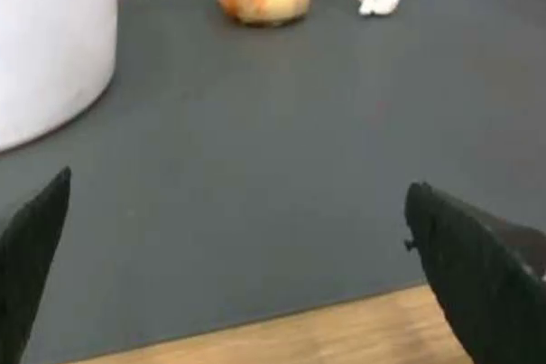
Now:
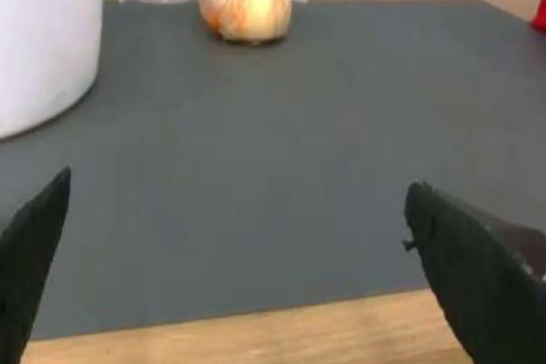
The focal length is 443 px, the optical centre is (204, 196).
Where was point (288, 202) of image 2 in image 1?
[332, 187]
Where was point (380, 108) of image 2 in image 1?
[416, 80]
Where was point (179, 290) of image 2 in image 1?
[225, 293]
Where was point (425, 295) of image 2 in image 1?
hidden
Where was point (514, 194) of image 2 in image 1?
out of view
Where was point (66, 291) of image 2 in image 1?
[102, 304]
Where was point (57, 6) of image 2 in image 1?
out of view
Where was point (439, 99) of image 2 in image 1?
[478, 65]
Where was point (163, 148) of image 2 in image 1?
[191, 140]
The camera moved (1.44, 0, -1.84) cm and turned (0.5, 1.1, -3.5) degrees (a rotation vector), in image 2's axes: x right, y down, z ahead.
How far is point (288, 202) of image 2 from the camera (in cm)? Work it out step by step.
Same point in image 1: (332, 187)
Lens distortion: small
Corrected for the turn = (332, 187) rotated by (-0.5, -1.1, 3.5) degrees = (323, 198)
Shift in x = 323 - 288 = 35 px
Pixels from centre = 323 - 204 = 119 px
Depth = (focal length · move right - pixels from centre · move ahead) / shift = (443 · 1.44 - 119 · (-1.84)) / 35 = (637.92 - (-218.96)) / 35 = 856.88 / 35 = 24.5 cm
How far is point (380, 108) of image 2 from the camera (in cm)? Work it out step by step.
Same point in image 1: (416, 80)
Lens distortion: small, but non-square pixels can throw off triangulation
Depth by eye ≈ 33.2 cm
